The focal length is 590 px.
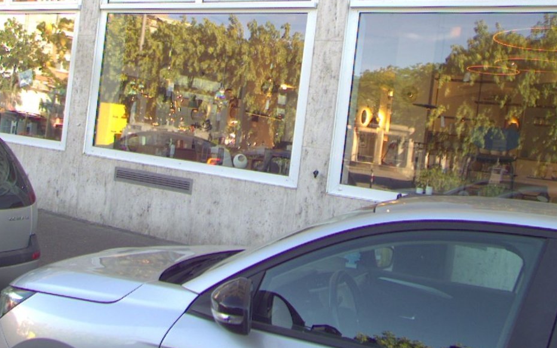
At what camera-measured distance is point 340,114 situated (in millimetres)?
6506

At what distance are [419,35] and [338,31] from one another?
5.55m

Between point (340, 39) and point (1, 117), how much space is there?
7.46 meters

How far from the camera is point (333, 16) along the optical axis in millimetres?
6486

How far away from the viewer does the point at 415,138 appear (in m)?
11.5

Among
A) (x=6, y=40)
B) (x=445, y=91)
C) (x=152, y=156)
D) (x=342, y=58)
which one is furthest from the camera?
(x=445, y=91)

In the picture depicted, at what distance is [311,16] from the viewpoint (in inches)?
261

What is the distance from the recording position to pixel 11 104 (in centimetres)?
899

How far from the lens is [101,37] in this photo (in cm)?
796

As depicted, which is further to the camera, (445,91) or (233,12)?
(445,91)

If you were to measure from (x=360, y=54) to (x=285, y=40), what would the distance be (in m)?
5.04

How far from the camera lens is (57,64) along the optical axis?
15329mm

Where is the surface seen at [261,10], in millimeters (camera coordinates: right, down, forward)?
(-207, -1862, 6892)

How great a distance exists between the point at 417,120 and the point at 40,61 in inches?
372

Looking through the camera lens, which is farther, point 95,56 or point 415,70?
point 415,70

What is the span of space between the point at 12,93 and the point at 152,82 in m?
10.5

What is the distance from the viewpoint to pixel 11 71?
10.9 meters

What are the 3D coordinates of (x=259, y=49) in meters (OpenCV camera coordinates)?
(-0.42, -2.50, 12.17)

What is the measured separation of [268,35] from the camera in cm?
1241

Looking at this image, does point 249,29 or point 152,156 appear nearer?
point 152,156

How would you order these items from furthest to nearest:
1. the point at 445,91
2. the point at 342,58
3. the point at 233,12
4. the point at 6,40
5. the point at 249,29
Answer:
the point at 445,91, the point at 249,29, the point at 6,40, the point at 233,12, the point at 342,58

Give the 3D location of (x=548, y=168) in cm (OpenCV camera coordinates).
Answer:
(244, -6, 565)

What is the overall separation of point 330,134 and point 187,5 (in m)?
2.48
